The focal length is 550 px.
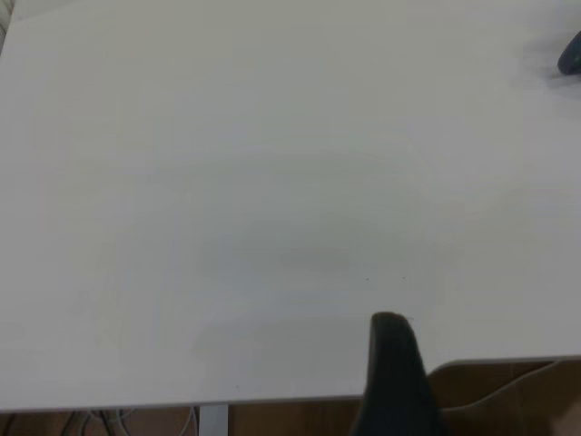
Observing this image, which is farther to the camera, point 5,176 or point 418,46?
point 418,46

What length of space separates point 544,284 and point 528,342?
5.5 centimetres

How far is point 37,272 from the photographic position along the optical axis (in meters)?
0.509

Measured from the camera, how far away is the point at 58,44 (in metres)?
0.626

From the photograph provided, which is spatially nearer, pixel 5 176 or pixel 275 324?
pixel 275 324

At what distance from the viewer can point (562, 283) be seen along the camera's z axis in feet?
1.600

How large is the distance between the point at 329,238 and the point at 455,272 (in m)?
0.115

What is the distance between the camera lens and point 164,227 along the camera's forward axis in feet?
1.720

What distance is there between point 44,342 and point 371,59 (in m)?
0.425

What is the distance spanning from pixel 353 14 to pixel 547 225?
314 millimetres

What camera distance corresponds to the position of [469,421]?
1129mm

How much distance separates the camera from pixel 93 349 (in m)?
0.477

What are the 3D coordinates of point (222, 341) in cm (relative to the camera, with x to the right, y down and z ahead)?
(-6.3, 10.0, 47.6)

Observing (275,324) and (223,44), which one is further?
(223,44)

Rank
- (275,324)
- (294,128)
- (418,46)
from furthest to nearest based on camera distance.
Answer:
(418,46) → (294,128) → (275,324)

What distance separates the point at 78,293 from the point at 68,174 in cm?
12.7

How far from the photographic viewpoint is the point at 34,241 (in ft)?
1.715

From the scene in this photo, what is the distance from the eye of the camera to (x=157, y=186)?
1.783 ft

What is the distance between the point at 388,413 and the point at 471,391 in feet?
3.807

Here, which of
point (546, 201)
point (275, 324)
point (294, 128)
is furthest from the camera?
point (294, 128)

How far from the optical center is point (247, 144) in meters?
0.561

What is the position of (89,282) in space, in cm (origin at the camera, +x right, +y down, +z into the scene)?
(-18.6, 5.2, 50.3)

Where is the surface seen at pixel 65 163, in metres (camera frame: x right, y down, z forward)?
(-0.230, -0.061, 0.558)
